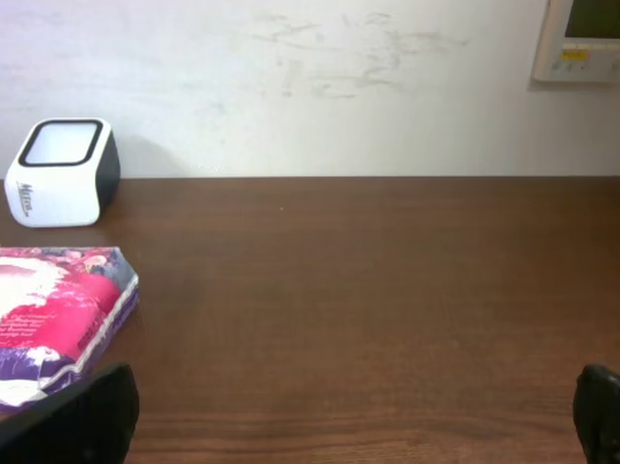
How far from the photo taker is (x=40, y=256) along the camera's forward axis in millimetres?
343

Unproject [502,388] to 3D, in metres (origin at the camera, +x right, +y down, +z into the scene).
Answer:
(0.138, 0.112, 0.299)

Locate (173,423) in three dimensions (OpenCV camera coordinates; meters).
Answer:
(-0.086, 0.121, 0.284)

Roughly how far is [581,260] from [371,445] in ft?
1.07

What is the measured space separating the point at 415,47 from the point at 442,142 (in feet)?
0.45

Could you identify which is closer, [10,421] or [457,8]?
[10,421]

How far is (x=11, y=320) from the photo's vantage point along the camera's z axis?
0.29 metres

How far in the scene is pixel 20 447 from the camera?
0.225 feet

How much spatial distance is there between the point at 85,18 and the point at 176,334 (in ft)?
1.33

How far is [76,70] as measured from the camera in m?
0.56

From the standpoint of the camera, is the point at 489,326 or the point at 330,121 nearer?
the point at 489,326

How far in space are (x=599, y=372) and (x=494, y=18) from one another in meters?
0.56

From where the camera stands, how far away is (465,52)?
54.8cm

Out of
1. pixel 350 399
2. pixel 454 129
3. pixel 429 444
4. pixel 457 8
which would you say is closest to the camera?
pixel 429 444

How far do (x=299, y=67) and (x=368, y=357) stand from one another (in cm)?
38.6

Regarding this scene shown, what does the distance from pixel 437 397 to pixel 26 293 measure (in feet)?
0.93

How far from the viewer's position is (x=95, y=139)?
0.52 meters

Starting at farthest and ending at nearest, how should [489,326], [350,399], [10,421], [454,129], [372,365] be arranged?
1. [454,129]
2. [489,326]
3. [372,365]
4. [350,399]
5. [10,421]

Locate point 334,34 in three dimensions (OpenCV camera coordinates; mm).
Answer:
(31, -247, 536)

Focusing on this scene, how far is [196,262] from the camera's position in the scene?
17.50 inches

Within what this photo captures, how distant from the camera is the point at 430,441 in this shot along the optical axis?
26.5 centimetres

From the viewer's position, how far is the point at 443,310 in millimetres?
374

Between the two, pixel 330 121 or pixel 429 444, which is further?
pixel 330 121
